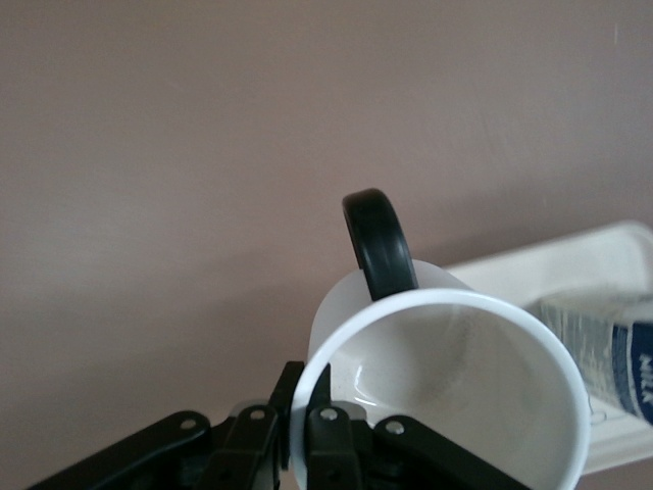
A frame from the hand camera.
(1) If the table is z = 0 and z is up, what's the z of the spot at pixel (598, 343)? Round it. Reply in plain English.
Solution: Its height is 8 cm.
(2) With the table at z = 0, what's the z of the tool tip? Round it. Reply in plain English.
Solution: The drop is 19 cm.
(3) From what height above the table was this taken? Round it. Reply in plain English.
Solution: It's 35 cm up.
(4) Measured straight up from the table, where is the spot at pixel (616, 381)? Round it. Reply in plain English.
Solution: Its height is 9 cm.
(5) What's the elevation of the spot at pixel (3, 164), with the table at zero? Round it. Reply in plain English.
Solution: It's 0 cm up.
